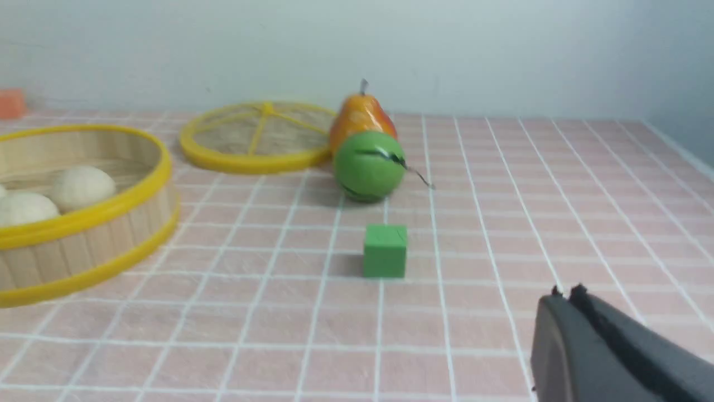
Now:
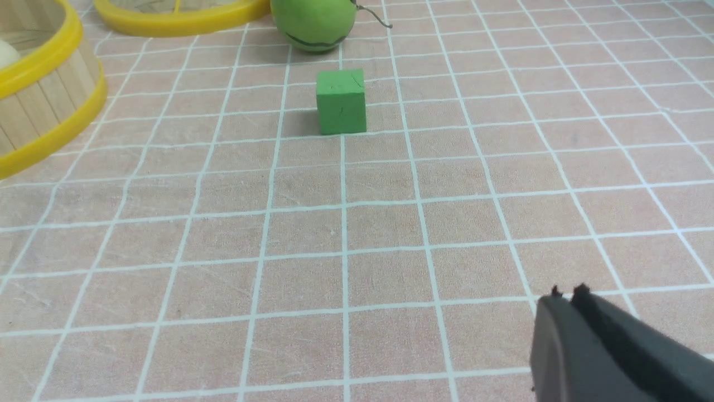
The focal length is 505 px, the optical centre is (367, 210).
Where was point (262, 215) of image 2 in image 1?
[302, 351]
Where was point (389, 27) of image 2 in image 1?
[431, 187]
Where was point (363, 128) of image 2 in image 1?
[402, 276]
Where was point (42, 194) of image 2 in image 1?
[109, 310]
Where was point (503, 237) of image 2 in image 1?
[528, 398]
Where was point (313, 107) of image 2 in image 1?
[358, 251]
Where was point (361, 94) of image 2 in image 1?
[403, 247]
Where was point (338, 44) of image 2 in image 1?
[385, 196]
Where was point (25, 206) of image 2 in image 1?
[94, 320]
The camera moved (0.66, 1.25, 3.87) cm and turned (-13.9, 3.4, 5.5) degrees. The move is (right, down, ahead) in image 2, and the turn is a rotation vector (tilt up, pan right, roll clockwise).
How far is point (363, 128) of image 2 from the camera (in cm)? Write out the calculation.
Same point in image 1: (402, 276)
Lens distortion: small
Without the rotation = (402, 276) rotated by (13.9, -3.4, -5.5) degrees = (372, 151)
Parallax in y = 151 − 128 = 23 px
Pixels from centre = 151 − 210 = -59 px
Depth = (focal length × move down − pixels from centre × move ahead) / parallax = (505 × 1.25 − (-59) × 3.87) / 23 = (631.25 − (-228.33)) / 23 = 859.58 / 23 = 37.4 cm
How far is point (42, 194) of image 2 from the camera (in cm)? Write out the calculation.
Same point in image 1: (109, 310)
Lens distortion: small
Without the rotation = (109, 310) rotated by (13.9, -3.4, -5.5) degrees = (82, 213)
Parallax in x = 82 − 42 = 40 px
Pixels from centre = 82 − 367 = -285 px
Depth = (focal length × move right − pixels from centre × move ahead) / parallax = (505 × 0.66 − (-285) × 3.87) / 40 = (333.3 − (-1102.95)) / 40 = 1436.25 / 40 = 35.9 cm
